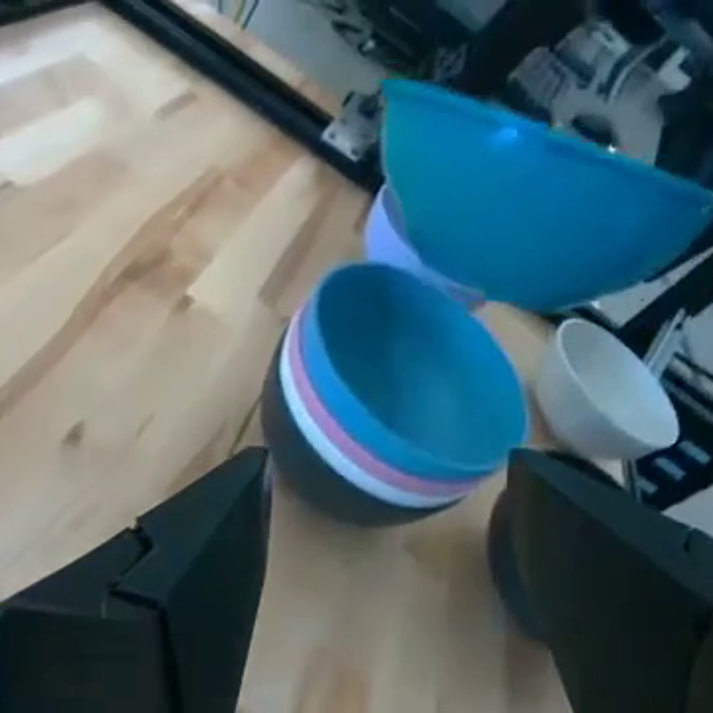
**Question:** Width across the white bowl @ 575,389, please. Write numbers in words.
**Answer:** thirteen centimetres

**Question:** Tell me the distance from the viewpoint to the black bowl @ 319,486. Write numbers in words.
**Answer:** thirty-six centimetres

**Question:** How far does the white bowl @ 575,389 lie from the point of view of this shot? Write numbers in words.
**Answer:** fifty-seven centimetres

